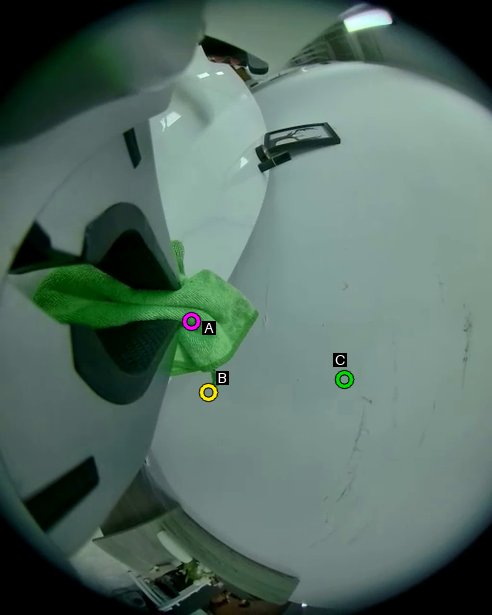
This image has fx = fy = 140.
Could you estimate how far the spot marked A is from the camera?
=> 8.6 centimeters.
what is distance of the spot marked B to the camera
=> 26.1 centimeters.
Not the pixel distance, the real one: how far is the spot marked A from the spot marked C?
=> 19.5 centimeters.
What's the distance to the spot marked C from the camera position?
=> 15.8 centimeters.
